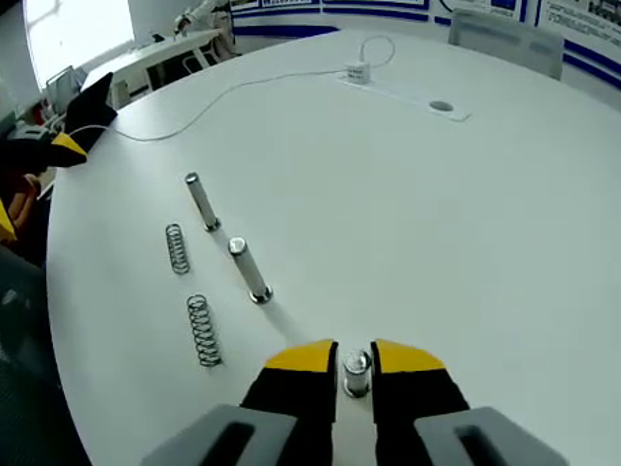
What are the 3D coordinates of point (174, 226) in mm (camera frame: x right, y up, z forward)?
(-131, 4, 255)

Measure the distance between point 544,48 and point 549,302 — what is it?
0.973 m

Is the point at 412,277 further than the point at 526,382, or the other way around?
the point at 412,277

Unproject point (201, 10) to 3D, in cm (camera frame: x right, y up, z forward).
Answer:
(-99.8, 177.9, 172.5)

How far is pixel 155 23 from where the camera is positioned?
2.940 meters

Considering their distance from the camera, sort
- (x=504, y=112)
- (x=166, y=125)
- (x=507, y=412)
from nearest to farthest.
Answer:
(x=507, y=412) < (x=504, y=112) < (x=166, y=125)

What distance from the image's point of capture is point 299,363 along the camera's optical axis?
90 mm

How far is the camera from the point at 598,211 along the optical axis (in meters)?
0.203

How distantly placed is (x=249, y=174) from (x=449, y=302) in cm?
23.8

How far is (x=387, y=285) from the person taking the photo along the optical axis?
7.80 inches

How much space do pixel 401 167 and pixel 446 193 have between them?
2.28 inches

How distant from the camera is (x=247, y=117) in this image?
0.416 metres

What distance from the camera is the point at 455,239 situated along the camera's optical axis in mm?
216

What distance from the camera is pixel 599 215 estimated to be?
0.199 metres

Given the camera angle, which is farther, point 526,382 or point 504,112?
point 504,112

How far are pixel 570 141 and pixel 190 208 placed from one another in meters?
0.547

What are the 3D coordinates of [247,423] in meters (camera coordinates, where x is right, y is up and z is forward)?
(-0.016, -0.045, 0.056)

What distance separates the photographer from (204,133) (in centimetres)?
39.9

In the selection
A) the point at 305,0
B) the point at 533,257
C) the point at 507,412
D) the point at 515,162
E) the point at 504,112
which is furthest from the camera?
the point at 305,0

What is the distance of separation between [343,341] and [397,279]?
6.2 cm

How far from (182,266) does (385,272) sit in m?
0.165

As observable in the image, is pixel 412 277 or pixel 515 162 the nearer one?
pixel 412 277

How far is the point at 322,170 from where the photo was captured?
0.298 m
